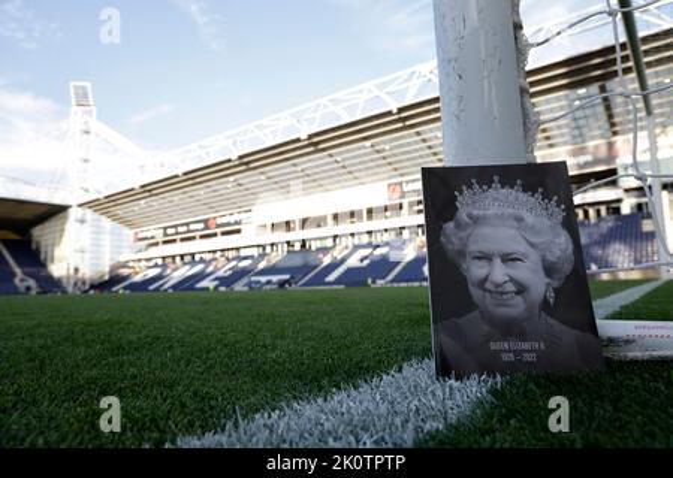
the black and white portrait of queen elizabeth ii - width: 171mm.
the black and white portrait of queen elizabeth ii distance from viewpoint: 636mm.
